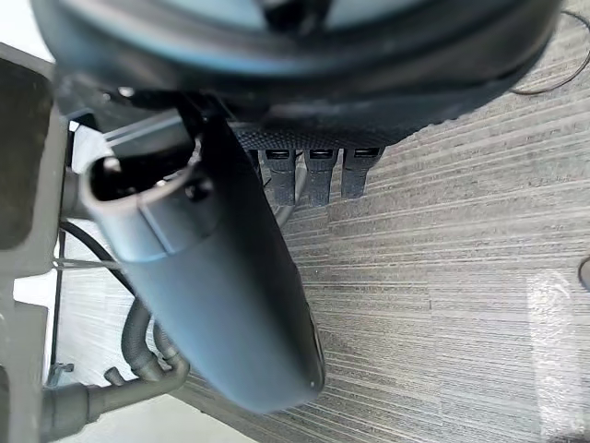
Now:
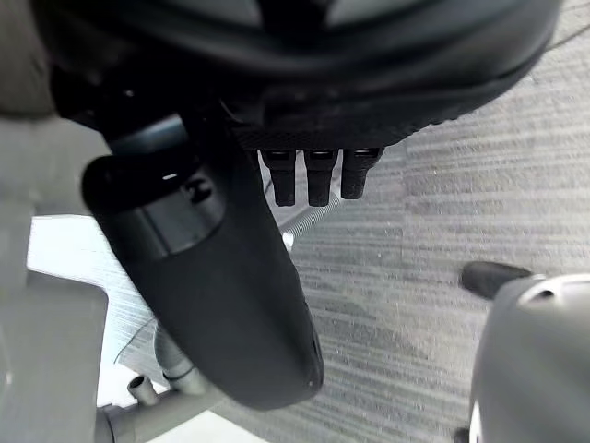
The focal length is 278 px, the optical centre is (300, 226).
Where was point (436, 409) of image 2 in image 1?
[369, 396]
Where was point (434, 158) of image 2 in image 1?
hidden
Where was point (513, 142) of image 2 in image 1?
[398, 171]
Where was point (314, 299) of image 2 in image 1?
hidden
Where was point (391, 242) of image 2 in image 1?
[326, 259]
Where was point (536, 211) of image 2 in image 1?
[418, 224]
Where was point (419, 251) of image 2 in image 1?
[345, 265]
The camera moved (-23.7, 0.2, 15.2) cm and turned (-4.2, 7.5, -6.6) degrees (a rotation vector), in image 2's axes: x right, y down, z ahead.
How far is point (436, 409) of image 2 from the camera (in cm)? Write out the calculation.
Same point in image 1: (369, 396)
Lens distortion: small
Corrected for the turn = (369, 396) rotated by (4.2, -7.5, 6.6) degrees = (312, 371)
Shift in x = 312 - 436 = -124 px
Pixels from centre = 312 - 300 = 12 px
Depth = (focal length * move right - pixels from centre * move ahead) / shift = (278 * (-23.7) - 12 * 15.2) / (-124) = (-6588.6 - 182.4) / (-124) = -6771 / (-124) = 54.6 cm
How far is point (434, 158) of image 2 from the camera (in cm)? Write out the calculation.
Same point in image 1: hidden, so can't triangulate
Estimated depth: about 58.1 cm
